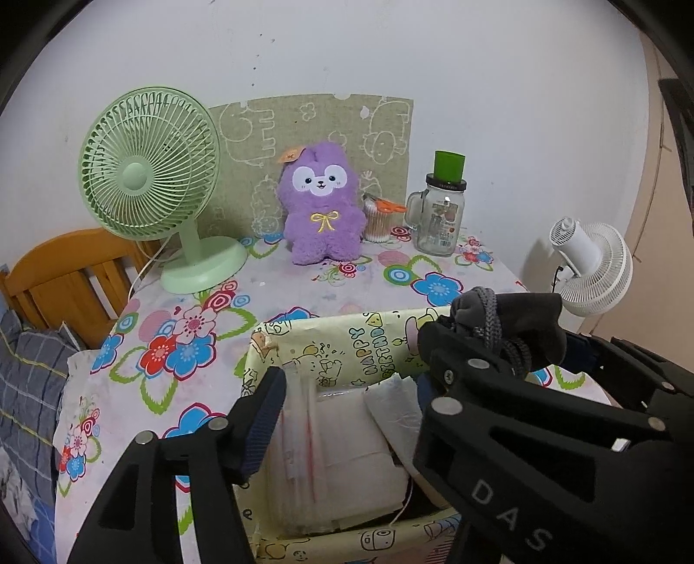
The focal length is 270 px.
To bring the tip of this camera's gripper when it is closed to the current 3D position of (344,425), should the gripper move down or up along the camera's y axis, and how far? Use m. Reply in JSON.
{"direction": "down", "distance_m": 0.041}

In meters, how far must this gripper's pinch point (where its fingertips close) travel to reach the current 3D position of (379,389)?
0.038

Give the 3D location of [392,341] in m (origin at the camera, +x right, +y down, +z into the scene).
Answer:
(0.034, 0.030, 0.209)

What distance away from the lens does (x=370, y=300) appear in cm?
36.6

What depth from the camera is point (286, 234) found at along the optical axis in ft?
1.382

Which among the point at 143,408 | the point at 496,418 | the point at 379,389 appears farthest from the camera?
the point at 143,408

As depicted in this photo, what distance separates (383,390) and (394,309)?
0.203m

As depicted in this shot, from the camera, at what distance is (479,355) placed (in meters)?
0.083

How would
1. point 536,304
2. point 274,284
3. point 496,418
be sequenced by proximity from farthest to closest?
point 274,284
point 536,304
point 496,418

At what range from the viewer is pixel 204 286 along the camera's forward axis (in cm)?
37.8

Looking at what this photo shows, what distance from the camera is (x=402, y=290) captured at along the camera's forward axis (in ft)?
1.257

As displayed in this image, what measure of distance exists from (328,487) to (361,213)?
0.405m

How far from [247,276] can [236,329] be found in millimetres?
123

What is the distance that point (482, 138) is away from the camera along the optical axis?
1.498ft

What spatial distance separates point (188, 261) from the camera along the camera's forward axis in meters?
0.399

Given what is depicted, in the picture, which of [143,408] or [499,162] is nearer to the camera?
[143,408]

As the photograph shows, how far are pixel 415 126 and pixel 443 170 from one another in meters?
0.148

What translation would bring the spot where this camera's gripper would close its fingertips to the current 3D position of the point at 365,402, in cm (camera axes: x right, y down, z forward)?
(1.0, 2.8, 3.2)

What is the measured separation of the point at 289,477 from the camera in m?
0.114

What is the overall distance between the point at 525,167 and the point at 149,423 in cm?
86.3

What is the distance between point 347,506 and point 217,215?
0.544 metres

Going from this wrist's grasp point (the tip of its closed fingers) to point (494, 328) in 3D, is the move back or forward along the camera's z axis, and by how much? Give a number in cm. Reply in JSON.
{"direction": "back", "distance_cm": 3.6}

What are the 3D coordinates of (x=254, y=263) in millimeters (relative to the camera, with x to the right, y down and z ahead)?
(-166, -70, 442)

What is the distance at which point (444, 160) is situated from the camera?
0.365 m

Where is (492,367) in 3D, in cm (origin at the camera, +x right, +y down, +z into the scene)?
(4.4, 2.0, 7.3)

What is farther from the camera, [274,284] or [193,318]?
[274,284]

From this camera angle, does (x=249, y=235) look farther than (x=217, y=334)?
Yes
